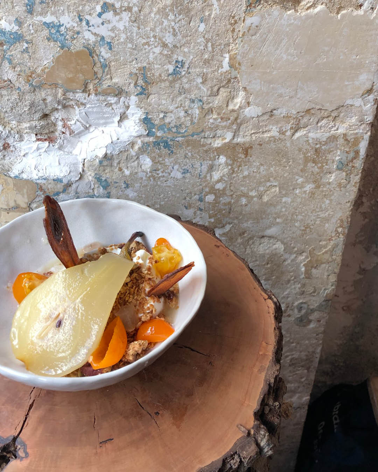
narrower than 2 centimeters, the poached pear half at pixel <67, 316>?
No.
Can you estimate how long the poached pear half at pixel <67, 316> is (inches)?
Roughly 3.4 inches.
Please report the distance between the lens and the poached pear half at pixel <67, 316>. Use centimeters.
Roughly 33.7 centimeters.
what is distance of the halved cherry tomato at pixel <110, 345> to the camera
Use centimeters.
Roughly 33.9 centimeters.
